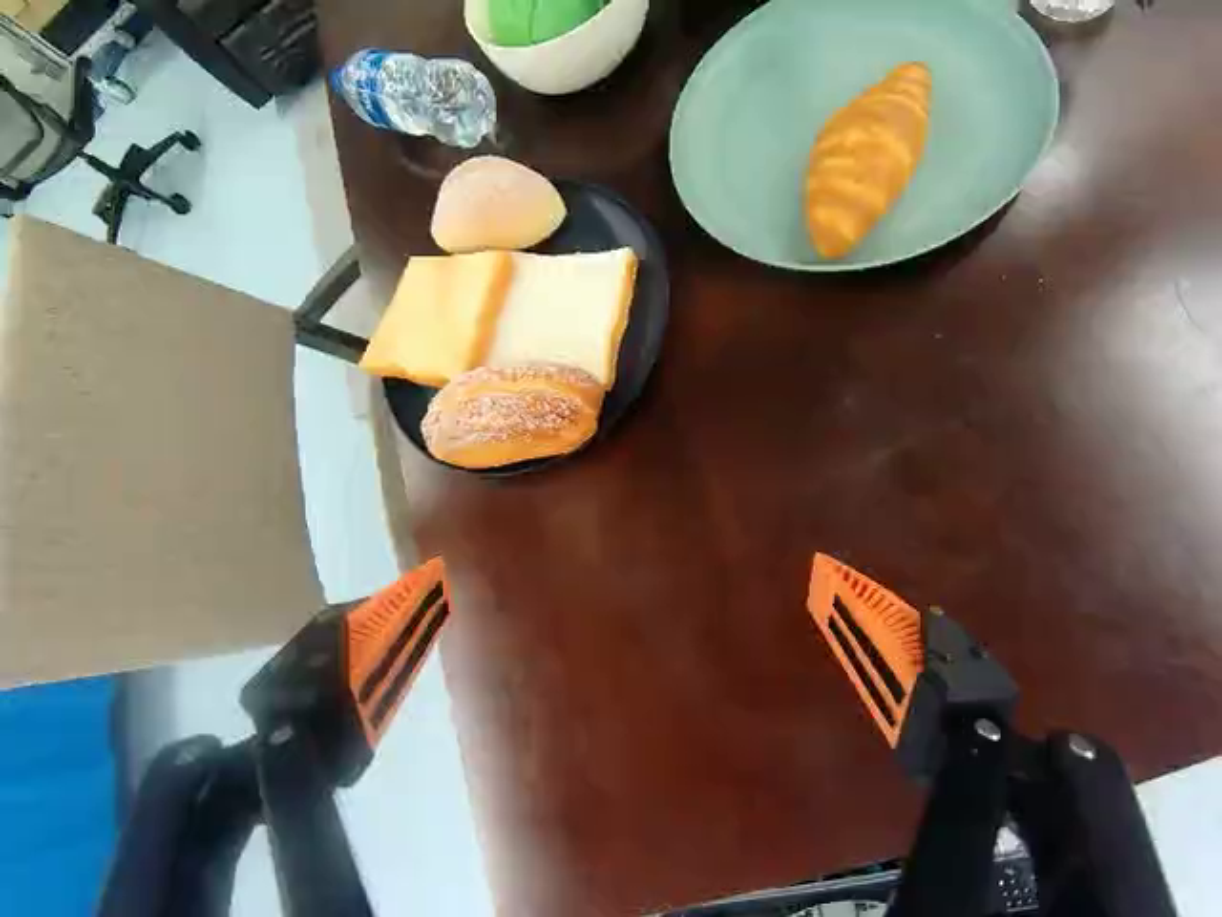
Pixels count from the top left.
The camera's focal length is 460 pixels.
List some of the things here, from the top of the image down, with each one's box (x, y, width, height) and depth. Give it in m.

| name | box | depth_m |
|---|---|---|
| light green plate | [670, 0, 390, 271] | 0.352 |
| white bowl | [464, 0, 185, 96] | 0.367 |
| clear plastic water bottle | [332, 50, 164, 99] | 0.399 |
| croissant | [806, 63, 126, 195] | 0.282 |
| sugar-dusted bread roll | [432, 157, 135, 97] | 0.349 |
| black plate | [384, 180, 286, 298] | 0.370 |
| bread slice | [485, 248, 153, 142] | 0.343 |
| bread slice | [359, 252, 155, 136] | 0.357 |
| sugar-dusted bread roll | [422, 363, 181, 107] | 0.288 |

